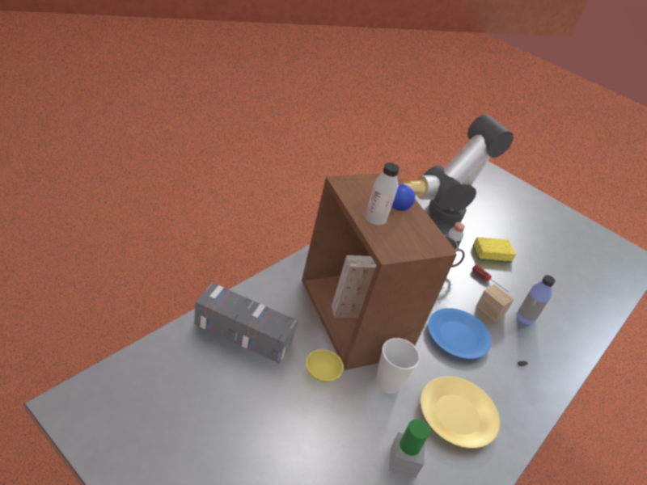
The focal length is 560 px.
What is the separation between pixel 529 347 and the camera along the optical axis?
1.44 meters

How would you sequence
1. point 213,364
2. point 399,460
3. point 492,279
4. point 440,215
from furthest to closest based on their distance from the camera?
1. point 440,215
2. point 492,279
3. point 213,364
4. point 399,460

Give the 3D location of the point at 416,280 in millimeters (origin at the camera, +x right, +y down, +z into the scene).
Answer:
(186, 76, 1136)

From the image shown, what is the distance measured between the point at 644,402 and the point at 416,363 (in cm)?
162.5

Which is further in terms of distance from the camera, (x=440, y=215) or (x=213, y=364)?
(x=440, y=215)

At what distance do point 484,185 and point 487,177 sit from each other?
6.4 cm

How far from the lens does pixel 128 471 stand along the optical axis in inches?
39.62

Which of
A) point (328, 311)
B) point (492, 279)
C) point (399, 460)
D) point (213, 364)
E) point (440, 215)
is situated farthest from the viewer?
point (440, 215)

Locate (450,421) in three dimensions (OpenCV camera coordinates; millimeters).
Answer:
(274, 385, 1215)

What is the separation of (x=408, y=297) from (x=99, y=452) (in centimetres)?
65.5

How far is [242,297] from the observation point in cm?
127.5

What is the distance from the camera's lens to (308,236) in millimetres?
2695

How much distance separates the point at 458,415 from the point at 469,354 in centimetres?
17.8

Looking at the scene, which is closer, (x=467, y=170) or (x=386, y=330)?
(x=386, y=330)

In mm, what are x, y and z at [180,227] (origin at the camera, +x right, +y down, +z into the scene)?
(-649, -68, 2567)

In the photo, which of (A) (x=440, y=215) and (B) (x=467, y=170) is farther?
(A) (x=440, y=215)

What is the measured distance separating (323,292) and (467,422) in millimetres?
456

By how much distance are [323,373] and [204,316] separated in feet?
0.96

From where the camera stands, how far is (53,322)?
2046mm

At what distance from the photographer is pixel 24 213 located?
96.03 inches

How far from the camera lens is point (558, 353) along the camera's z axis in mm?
1440

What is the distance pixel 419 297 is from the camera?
3.883 ft

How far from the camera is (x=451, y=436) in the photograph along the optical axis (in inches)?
46.29
